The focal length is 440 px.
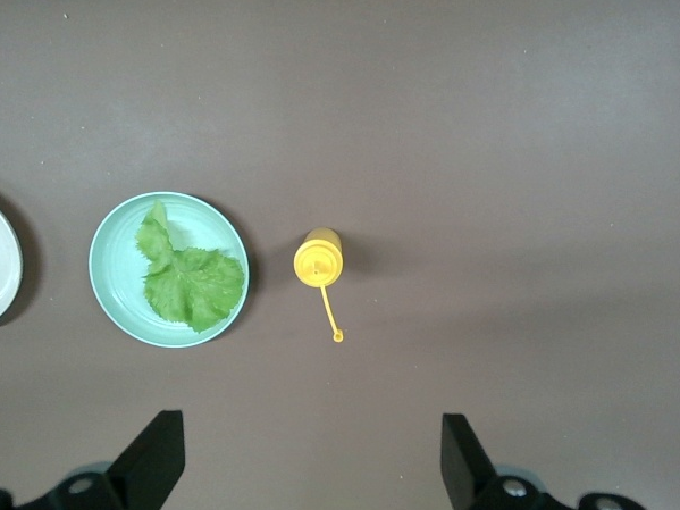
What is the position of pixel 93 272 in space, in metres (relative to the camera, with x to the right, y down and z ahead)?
(-0.306, 0.021, 0.546)

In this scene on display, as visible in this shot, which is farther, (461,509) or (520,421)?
(520,421)

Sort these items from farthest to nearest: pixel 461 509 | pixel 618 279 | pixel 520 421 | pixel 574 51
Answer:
pixel 520 421 → pixel 618 279 → pixel 574 51 → pixel 461 509

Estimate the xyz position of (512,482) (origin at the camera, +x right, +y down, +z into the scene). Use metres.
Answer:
(0.041, 0.054, 0.103)

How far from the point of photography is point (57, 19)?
1.701 feet

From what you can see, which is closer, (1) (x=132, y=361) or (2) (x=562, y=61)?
(2) (x=562, y=61)

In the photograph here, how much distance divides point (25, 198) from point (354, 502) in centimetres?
60.8

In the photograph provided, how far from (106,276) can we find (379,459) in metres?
0.45

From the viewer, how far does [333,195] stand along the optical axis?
554mm

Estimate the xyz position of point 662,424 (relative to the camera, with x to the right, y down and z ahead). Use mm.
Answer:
(458, 240, 608)

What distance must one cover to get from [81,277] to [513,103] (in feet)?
1.94

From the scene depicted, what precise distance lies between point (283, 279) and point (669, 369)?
54.5 centimetres

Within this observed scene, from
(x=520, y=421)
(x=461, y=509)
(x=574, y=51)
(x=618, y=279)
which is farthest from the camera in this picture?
(x=520, y=421)

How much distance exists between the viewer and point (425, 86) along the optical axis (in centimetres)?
53.0

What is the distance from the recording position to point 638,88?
1.738 ft

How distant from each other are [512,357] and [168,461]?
0.54 metres

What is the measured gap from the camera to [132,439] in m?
0.62

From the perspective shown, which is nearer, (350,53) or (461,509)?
(461,509)

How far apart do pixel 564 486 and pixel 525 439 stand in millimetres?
102

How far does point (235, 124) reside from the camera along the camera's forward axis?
0.54 meters

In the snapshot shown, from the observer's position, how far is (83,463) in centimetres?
62.3

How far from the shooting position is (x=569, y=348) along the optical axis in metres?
0.59

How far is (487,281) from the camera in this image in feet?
1.88
